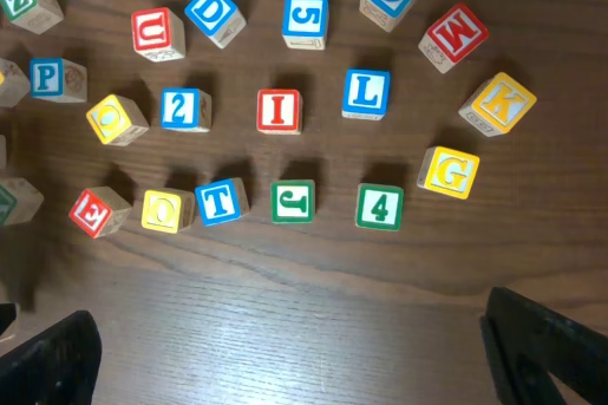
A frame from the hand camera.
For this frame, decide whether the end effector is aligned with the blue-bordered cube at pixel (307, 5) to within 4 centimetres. No
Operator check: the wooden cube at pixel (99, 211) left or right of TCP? Easy: left.
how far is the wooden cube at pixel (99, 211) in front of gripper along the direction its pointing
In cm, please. 19.6 centimetres forward.
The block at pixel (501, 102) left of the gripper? No
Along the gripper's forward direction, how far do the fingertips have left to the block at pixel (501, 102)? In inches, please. Looks like 7.2 inches.
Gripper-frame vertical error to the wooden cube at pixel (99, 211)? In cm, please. You'd move 7.0 centimetres down.
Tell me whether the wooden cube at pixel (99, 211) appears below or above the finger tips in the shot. In the shot, the wooden cube at pixel (99, 211) is above the finger tips.
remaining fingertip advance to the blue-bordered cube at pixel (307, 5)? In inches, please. Around 8.9 inches to go.
